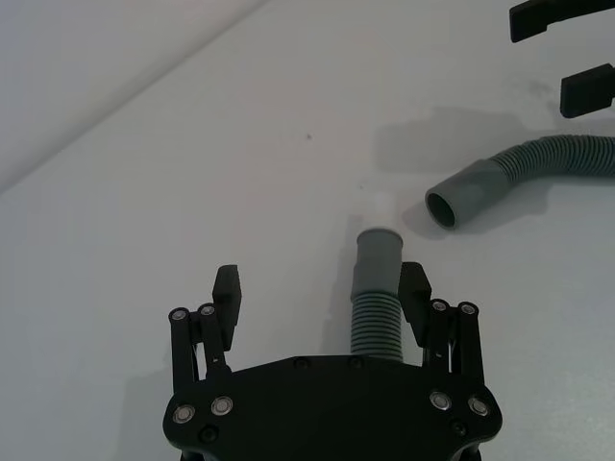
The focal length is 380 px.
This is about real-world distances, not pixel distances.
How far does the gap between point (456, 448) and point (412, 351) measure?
3.86 inches

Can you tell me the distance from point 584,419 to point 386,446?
0.13m

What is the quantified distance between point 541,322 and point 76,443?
8.50 inches

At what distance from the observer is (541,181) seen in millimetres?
251

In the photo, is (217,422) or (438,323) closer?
(217,422)

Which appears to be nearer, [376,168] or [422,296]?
[422,296]

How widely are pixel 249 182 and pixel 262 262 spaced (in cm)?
6.2

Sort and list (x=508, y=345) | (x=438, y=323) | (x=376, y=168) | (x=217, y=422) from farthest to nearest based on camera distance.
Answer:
(x=376, y=168) > (x=508, y=345) > (x=438, y=323) > (x=217, y=422)

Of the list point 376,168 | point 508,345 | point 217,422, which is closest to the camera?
point 217,422

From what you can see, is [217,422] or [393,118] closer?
[217,422]

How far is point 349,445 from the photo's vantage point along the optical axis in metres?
0.08

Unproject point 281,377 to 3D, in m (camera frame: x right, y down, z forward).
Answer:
(-0.006, 0.037, 0.096)

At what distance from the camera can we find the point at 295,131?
0.27 metres

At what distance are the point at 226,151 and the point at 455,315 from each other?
0.617 feet

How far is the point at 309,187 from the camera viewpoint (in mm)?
239

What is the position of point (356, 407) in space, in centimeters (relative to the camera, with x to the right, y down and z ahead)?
(1.2, 4.2, 9.0)

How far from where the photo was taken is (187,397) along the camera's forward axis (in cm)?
9.2

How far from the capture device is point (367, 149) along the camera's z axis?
0.867 feet

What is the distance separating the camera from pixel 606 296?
0.20 metres

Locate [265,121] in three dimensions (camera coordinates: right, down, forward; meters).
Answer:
(-0.030, -0.082, 0.280)

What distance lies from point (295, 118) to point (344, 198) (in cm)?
8.7

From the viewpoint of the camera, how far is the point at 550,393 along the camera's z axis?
167mm

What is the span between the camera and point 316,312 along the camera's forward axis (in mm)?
187
